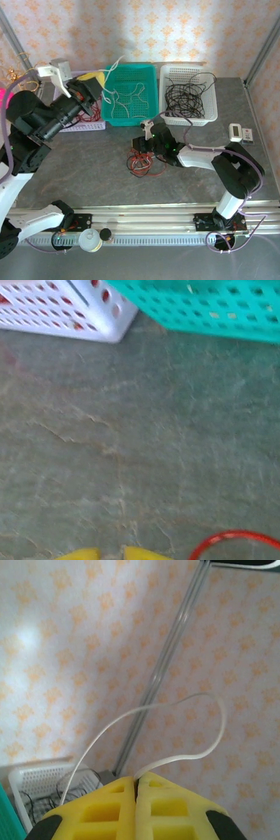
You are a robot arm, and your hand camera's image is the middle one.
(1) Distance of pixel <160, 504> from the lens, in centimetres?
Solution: 18.9 cm
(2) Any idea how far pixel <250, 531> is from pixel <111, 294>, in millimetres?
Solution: 178 mm
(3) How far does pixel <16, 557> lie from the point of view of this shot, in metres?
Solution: 0.217 m
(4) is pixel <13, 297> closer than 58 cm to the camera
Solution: yes
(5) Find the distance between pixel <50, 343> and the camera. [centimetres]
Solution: 31.4 cm
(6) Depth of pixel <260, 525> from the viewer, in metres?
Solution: 0.161 m
